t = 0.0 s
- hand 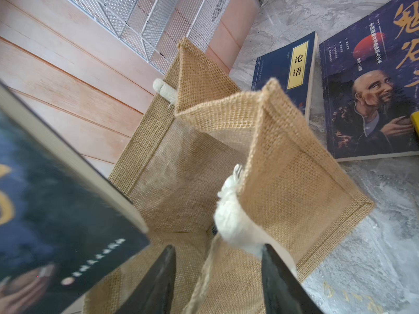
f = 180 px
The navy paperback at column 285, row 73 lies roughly 359 mm from the fingertips.
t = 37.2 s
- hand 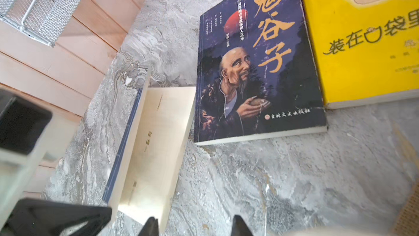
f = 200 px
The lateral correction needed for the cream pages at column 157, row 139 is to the left.
